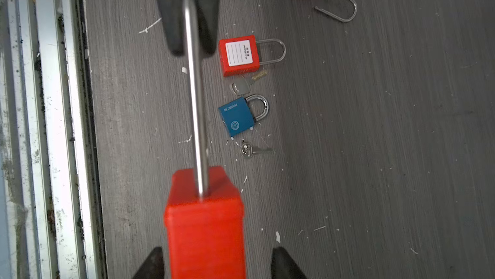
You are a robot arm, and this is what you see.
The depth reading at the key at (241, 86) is 0.287 metres.
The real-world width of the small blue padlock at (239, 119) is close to 0.036 metres.
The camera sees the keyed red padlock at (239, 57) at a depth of 0.270 metres.
